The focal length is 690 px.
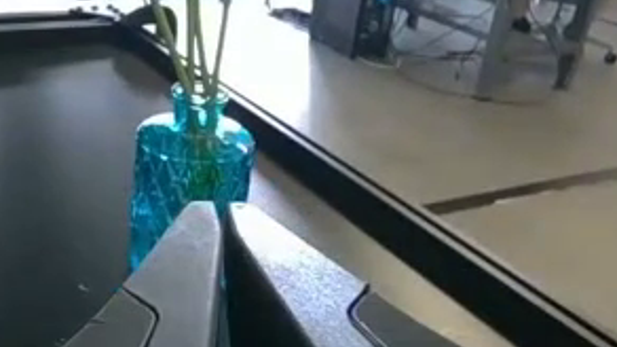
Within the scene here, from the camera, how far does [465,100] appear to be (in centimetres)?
337.7

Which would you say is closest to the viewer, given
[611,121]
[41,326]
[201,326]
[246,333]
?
[201,326]

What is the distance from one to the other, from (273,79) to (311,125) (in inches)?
20.98

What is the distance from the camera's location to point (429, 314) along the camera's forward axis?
40.0 cm

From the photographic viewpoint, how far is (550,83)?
3.727 m

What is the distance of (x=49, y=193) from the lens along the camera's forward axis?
1.446 ft

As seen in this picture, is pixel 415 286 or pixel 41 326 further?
pixel 415 286

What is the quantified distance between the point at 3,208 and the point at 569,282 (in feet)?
6.352

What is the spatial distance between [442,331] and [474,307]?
3.4 centimetres

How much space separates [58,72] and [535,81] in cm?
339.2

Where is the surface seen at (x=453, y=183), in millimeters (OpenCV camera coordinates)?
(488, 27, 2568)

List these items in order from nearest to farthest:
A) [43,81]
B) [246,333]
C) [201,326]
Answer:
[201,326] < [246,333] < [43,81]

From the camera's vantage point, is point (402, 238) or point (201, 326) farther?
point (402, 238)

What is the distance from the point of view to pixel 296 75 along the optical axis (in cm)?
338.2

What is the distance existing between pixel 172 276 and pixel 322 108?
2.960 meters

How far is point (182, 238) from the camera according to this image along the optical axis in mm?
90

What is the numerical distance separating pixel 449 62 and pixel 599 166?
1.056 m

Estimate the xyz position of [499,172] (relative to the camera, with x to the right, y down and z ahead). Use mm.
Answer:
(674, -11, 2699)

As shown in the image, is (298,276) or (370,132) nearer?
(298,276)

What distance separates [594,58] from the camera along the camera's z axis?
4276 millimetres

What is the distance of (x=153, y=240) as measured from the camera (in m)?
0.368

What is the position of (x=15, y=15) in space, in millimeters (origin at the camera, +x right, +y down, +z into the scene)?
(-330, -178, 726)

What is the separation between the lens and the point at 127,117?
57.7 cm
